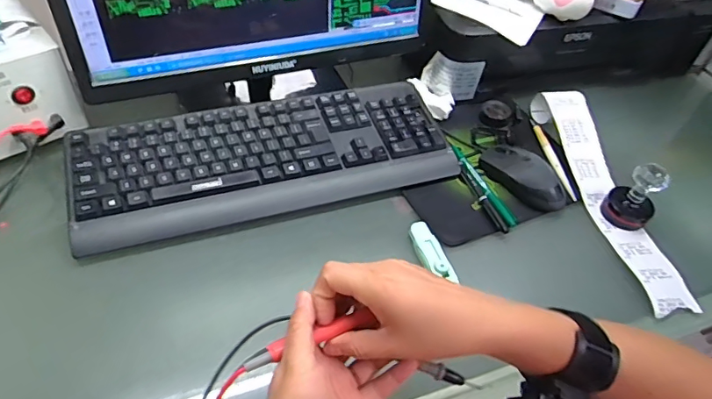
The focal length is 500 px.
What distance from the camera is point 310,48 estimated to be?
628 millimetres

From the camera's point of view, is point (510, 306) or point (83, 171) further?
point (83, 171)

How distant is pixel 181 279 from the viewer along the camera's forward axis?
1.636 ft

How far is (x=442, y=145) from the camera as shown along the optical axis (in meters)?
0.62

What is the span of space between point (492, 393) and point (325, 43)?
1.468ft

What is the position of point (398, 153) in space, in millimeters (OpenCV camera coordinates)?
(51, -56, 606)

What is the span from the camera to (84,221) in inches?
19.36

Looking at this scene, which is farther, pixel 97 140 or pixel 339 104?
pixel 339 104

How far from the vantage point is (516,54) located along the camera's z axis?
0.71 metres

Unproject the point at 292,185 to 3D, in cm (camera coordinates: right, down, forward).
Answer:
(-7.2, -1.6, 55.7)

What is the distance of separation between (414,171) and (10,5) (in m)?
0.49

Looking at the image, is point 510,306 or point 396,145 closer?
point 510,306

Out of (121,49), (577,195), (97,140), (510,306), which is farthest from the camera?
(121,49)

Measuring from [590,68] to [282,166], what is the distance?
51.2 cm

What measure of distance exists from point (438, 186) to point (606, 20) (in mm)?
341

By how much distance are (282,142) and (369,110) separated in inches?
4.94

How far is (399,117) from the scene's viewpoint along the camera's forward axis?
0.63m

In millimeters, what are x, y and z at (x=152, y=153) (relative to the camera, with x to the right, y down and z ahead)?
(-227, -52, 545)

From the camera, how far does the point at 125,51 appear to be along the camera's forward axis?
0.85 m

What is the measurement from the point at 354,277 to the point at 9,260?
35.7cm

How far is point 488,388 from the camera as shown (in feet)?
1.48

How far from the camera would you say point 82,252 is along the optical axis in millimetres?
488

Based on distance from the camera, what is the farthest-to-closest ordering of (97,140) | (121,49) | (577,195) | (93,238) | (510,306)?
(121,49), (577,195), (97,140), (93,238), (510,306)
